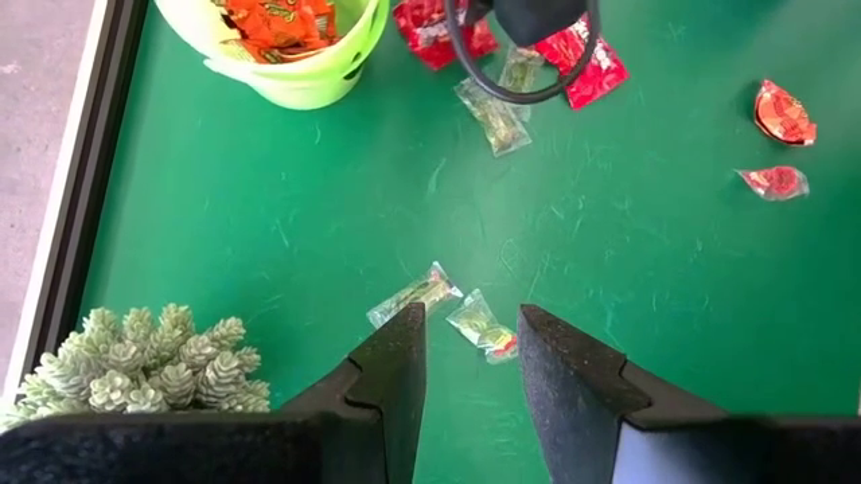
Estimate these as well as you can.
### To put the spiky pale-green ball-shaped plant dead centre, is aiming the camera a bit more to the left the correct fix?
yes

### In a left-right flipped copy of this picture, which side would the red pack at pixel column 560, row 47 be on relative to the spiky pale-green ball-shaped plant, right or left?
left

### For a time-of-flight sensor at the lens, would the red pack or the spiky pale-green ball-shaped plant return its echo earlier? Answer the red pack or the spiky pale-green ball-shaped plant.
the spiky pale-green ball-shaped plant

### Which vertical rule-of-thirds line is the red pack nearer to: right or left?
right

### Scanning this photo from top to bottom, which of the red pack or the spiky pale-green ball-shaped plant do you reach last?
the spiky pale-green ball-shaped plant

